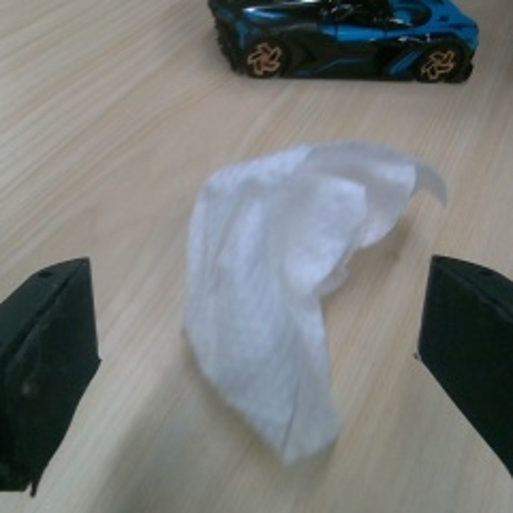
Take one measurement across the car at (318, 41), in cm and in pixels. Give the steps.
Actual size ~ 12.9 cm
Edges: (219, 41), (477, 41)
Size in pixels = 477 - 219 = 258 px
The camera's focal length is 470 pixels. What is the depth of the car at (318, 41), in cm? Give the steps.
Distance from the camera = focal length * actual size / size in pixels = 470 * 12.9 / 258 = 23.5 cm
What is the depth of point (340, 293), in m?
0.17
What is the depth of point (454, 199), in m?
0.20
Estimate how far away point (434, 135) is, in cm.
22.2
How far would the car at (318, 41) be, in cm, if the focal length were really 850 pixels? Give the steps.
Distance from the camera = focal length * actual size / size in pixels = 850 * 12.9 / 258 = 42.5 cm
